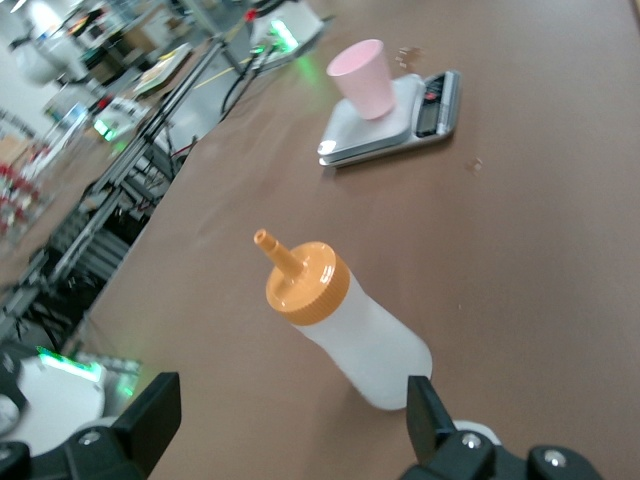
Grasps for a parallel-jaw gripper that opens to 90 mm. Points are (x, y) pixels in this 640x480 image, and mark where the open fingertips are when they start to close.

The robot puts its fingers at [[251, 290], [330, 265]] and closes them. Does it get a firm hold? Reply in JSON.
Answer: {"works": true}

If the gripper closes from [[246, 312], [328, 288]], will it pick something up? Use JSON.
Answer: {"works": false, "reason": "misses"}

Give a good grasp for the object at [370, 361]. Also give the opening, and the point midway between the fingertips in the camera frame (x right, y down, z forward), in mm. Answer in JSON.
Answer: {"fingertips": [[258, 305], [314, 230]], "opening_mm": 56, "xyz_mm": [-21, 15, 230]}

